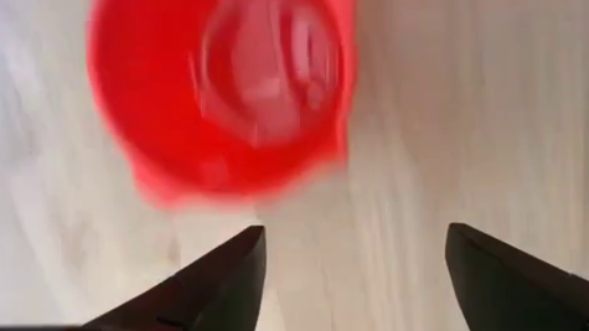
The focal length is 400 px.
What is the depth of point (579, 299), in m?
0.07
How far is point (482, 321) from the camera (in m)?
0.09
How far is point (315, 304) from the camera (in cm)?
19.9
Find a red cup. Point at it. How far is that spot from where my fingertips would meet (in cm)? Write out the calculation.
Where the fingertips would meet: pixel (360, 248), depth: about 11.0 cm
Red cup: pixel (222, 50), depth: about 16.2 cm
Forward = object depth - fingertip depth = 16.2 - 11.0 = 5.2 cm
Right of the fingertips: about -5.1 cm
Down from the fingertips: about -7.1 cm
Straight-line distance = sqrt(forward^2 + right^2 + down^2) = sqrt(5.2^2 + (-5.1)^2 + (-7.1)^2) = 10.2 cm
